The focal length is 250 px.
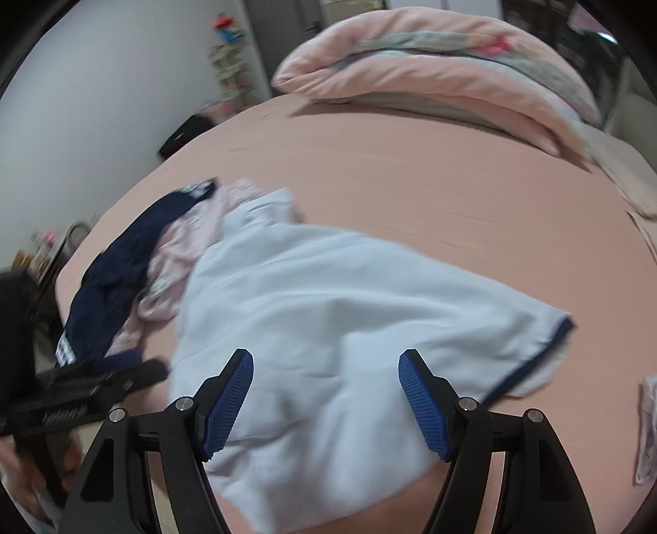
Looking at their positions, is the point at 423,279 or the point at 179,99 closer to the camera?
the point at 423,279

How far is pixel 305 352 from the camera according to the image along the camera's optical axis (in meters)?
0.16

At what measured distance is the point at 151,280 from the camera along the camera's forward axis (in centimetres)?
24.5

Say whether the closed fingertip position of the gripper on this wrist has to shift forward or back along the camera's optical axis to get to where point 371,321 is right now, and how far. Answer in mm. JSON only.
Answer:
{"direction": "forward", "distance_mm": 39}

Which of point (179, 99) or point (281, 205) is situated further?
point (179, 99)

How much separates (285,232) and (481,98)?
1.880ft

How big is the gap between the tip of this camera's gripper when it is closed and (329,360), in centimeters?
3.1

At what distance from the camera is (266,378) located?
0.15 metres

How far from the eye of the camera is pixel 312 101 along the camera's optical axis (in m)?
0.78

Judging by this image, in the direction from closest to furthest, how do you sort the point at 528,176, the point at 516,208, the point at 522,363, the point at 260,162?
the point at 522,363
the point at 516,208
the point at 528,176
the point at 260,162

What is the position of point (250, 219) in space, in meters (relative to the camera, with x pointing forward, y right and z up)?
(0.263, -0.086, 0.072)

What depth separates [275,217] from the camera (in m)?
0.27

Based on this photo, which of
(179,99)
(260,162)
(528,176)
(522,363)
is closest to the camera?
(522,363)

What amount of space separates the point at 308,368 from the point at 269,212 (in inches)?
7.31

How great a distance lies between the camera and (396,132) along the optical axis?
18.83 inches

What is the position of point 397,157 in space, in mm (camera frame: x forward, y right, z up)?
(396, 123, 227)

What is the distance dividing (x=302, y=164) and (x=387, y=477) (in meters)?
0.48

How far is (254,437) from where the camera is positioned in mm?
137

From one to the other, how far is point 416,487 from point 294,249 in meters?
0.21

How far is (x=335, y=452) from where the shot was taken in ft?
0.43

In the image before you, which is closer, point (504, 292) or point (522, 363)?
point (522, 363)

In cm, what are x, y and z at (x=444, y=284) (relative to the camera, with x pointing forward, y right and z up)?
(17.1, 8.6, 0.1)

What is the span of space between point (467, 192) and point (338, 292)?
0.27m

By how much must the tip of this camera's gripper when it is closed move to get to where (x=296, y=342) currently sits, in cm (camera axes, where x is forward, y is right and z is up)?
(3.1, -2.2, -0.1)

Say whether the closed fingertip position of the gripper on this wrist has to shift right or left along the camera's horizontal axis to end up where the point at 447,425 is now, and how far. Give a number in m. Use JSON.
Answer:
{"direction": "right", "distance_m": 0.038}

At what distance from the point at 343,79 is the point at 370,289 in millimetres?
676

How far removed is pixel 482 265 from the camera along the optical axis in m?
0.23
